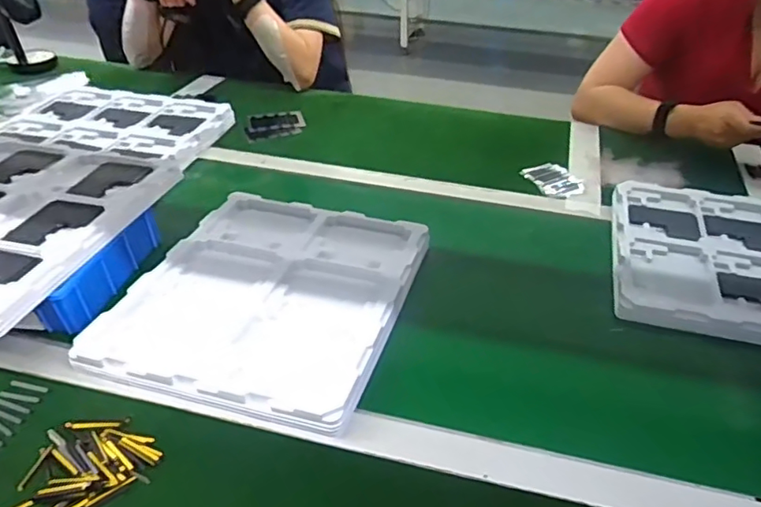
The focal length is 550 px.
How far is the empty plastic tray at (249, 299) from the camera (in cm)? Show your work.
Endpoints: (79, 332), (359, 403)
Actual size ≈ 33.1 cm
Apparent size = √((359 - 79)² + (403 - 332)²) = 289 px
Distance from the camera = focal length × actual size / apparent size = 550 × 33.1 / 289 = 63.0 cm
